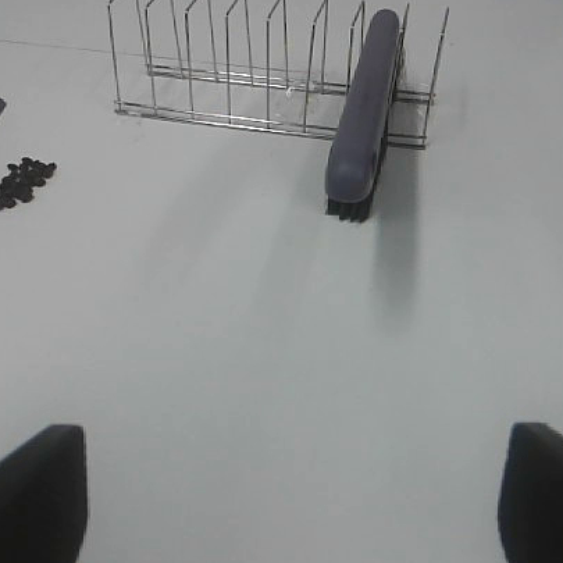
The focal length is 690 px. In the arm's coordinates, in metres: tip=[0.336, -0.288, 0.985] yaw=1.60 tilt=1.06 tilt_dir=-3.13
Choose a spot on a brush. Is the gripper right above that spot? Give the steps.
Brush: pixel (362, 107)
Where the gripper would land: below the image
Gap right in the image ≈ 0.057 m
Gap up in the image ≈ 0.331 m
Image right, in the arm's axes = (cos(yaw), sin(yaw)) = (cos(1.60), sin(1.60)) = (-0.029, 1.000)
Image up, in the arm's axes = (-sin(yaw), cos(yaw)) = (-1.000, -0.029)
Move = gap right × image right + gap up × image up = 0.057 × (-0.029, 1.000) + 0.331 × (-1.000, -0.029) = (-0.333, 0.047) m
Goal = tip + move = (0.336, -0.288) + (-0.333, 0.047) = (0.003, -0.241) m
Length of the move = √((-0.333)² + 0.047²) = 0.336 m
Lined up (within 0.02 m)? 0.336 ≥ 0.02, so no
